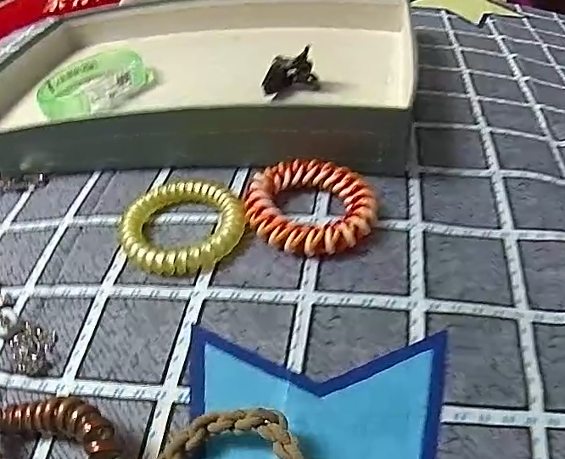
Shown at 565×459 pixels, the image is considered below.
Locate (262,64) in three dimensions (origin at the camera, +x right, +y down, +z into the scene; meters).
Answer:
(-0.014, -0.114, 0.347)

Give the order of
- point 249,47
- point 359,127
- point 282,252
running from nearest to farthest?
point 282,252 → point 359,127 → point 249,47

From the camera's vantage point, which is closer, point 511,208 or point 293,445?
point 293,445

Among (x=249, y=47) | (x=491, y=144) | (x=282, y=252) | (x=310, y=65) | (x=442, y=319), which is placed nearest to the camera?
(x=442, y=319)

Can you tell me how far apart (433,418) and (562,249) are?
0.337 feet

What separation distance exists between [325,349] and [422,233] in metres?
0.071

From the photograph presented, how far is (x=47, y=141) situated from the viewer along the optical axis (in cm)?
25.4

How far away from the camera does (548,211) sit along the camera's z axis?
217 millimetres

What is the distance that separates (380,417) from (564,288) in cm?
9.5

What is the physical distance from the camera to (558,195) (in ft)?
0.744

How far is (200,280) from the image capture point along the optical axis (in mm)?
198

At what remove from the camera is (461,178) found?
0.784ft

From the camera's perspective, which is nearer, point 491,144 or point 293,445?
point 293,445

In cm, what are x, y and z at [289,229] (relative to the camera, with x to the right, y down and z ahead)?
(0.3, 0.0, 20.1)

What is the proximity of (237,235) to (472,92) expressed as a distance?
19.3cm

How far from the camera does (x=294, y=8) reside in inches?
15.63

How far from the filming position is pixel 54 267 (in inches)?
8.44

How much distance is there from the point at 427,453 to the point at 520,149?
0.182 meters

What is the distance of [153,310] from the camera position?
0.189 meters

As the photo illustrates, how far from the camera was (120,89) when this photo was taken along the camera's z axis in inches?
12.67

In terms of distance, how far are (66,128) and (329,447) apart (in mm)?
200

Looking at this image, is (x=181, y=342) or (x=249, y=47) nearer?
(x=181, y=342)

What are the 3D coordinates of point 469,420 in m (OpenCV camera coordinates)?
(0.058, 0.056, 0.145)
